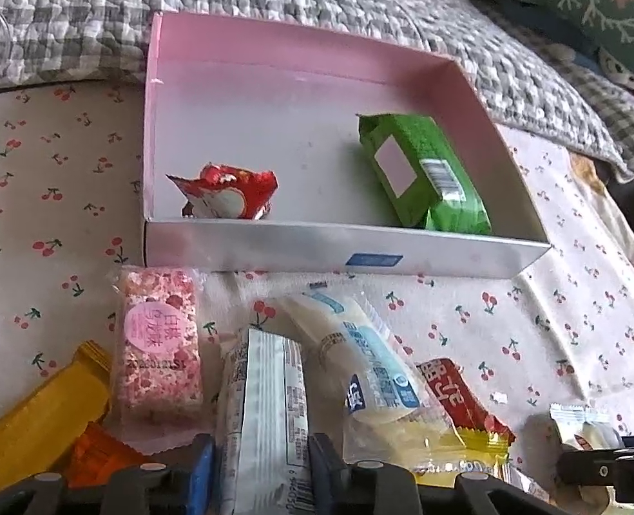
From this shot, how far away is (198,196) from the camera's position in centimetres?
21.7

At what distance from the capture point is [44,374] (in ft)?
0.628

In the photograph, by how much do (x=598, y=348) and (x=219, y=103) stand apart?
328 mm

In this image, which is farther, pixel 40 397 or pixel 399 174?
pixel 399 174

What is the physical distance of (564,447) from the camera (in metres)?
0.225

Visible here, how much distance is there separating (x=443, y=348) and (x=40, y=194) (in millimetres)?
261

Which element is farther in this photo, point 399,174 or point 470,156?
point 470,156

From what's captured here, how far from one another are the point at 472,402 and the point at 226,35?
0.300 m

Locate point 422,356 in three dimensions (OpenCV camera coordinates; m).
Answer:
(0.059, 0.053, 0.255)

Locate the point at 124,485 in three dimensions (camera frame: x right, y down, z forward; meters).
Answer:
(-0.037, 0.044, 0.080)

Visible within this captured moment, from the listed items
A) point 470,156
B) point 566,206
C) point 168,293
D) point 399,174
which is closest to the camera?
point 168,293

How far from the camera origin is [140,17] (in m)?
0.335

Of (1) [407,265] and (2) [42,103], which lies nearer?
(1) [407,265]

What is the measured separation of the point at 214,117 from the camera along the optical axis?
1.046ft

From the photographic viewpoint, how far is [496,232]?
0.340 meters

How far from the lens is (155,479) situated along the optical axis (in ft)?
0.288

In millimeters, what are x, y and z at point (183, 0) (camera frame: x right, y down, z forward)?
(-102, -220, 351)

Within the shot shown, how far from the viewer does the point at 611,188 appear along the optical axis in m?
0.563

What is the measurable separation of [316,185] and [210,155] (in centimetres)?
7.0

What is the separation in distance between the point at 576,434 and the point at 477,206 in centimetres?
14.8

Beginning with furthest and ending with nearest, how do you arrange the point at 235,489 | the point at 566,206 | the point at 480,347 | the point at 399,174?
the point at 566,206 > the point at 399,174 > the point at 480,347 > the point at 235,489

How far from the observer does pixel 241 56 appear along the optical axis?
353 millimetres

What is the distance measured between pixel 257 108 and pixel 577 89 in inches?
22.84
